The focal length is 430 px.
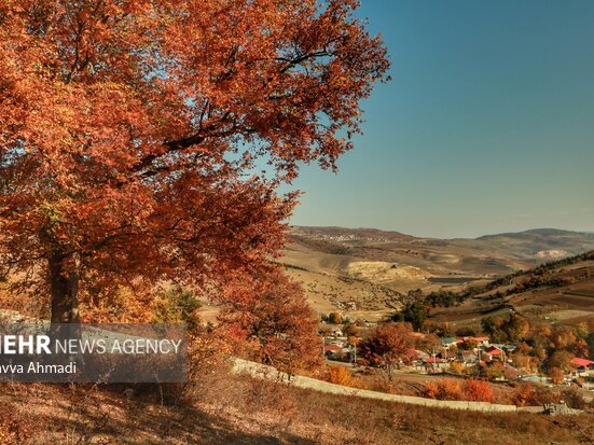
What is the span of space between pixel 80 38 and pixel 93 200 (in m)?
3.87

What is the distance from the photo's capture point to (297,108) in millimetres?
8231

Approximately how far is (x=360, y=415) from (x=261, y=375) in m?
6.35

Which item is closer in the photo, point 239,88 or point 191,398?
point 239,88

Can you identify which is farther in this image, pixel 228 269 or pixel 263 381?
pixel 263 381

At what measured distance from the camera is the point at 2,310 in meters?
16.7

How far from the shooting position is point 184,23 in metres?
8.58

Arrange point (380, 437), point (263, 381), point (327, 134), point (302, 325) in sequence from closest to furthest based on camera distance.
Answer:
point (327, 134) < point (380, 437) < point (263, 381) < point (302, 325)

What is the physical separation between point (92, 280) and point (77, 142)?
15.6 feet

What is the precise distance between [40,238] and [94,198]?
6.09ft

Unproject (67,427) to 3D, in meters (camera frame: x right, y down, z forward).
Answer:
(-3.99, 3.56, 7.39)

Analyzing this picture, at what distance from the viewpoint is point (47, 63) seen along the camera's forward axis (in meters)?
8.63

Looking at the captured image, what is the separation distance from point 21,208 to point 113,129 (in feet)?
7.12

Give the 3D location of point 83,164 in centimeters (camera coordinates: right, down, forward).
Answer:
(-395, -108, 788)

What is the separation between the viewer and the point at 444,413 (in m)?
21.3

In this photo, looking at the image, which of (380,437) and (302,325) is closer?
(380,437)

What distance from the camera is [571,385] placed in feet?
221

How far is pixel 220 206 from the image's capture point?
831 cm

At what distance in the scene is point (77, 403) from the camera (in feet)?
29.5

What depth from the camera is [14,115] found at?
6.40 metres

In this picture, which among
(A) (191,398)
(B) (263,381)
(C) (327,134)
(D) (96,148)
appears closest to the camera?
(D) (96,148)

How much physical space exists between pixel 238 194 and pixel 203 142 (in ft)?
4.20

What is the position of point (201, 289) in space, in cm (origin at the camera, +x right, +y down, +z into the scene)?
(-216, 150, 967)
